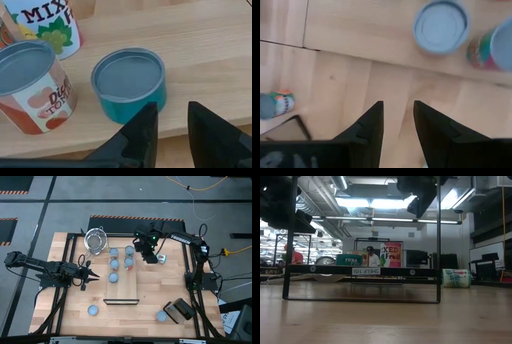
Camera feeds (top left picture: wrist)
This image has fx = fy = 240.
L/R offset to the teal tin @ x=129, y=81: left by 2.8 cm
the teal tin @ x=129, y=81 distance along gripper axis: 9.4 cm
